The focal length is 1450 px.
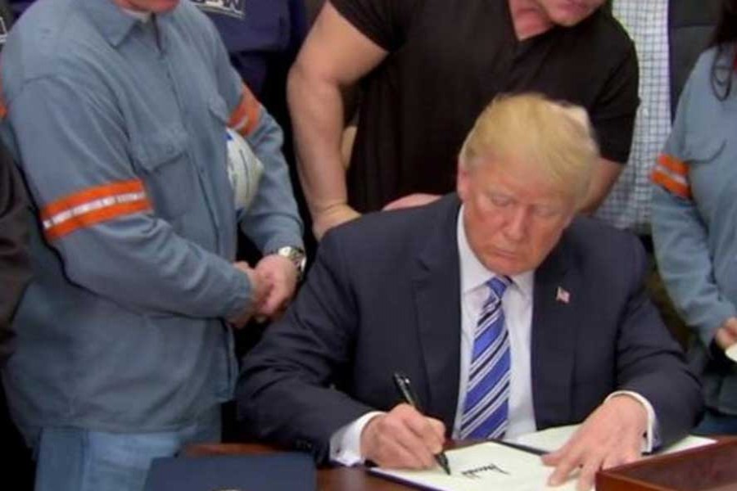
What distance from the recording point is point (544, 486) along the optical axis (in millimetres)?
2117

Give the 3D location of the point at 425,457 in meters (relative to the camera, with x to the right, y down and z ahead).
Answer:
(0.08, 0.31, 2.16)

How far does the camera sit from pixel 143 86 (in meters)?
2.42

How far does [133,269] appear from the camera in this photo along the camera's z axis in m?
2.36

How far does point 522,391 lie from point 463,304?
7.1 inches

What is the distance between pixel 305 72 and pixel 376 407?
943 millimetres

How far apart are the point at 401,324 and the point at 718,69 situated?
0.98 m

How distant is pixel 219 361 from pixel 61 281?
0.35m

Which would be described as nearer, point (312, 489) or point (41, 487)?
point (312, 489)

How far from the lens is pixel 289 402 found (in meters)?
2.35

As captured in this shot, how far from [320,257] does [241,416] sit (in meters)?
0.32

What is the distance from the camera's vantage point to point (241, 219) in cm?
287

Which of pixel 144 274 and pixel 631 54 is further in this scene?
pixel 631 54

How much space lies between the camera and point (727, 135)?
296 centimetres

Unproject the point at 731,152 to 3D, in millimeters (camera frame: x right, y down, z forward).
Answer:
(736, -188, 2947)

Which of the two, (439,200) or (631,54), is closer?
(439,200)

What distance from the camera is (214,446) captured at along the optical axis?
2.31 metres

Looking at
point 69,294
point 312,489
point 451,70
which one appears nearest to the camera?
point 312,489

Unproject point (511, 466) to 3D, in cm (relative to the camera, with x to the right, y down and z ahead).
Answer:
(22, 33, 220)

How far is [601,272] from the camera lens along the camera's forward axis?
2.60 m

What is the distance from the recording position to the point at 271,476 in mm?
2086

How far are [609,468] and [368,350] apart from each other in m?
0.57

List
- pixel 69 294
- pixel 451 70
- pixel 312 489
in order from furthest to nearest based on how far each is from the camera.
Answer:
pixel 451 70
pixel 69 294
pixel 312 489
